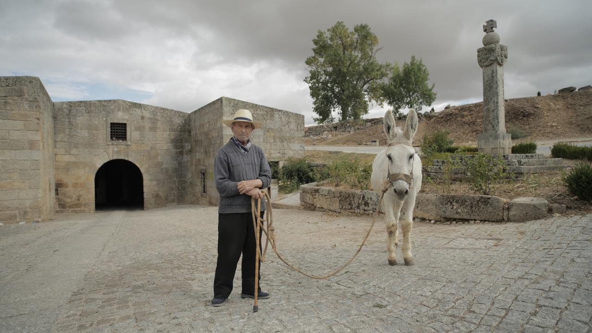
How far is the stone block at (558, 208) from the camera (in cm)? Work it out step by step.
Edge pixels: (548, 208), (566, 208)
Actual size ≈ 32.8 cm
Size in the image = 566 - 548 = 18 px
Focal length ≈ 330 px
Distance = focal length × actual size / size in the image = 330 × 32.8 / 18 = 601.3 cm
